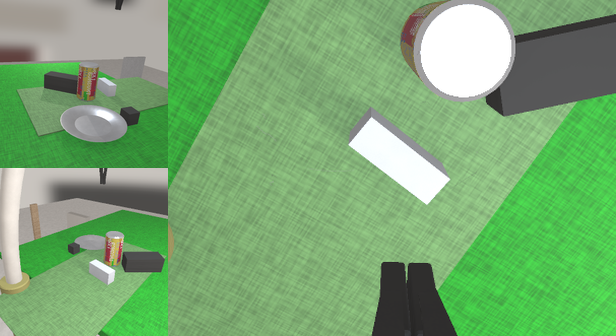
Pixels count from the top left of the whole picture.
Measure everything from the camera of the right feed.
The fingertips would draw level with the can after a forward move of 17.4 centimetres.
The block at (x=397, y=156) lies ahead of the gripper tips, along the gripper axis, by 24.9 centimetres.
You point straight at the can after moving 4.2 centimetres to the right and 4.9 centimetres up.
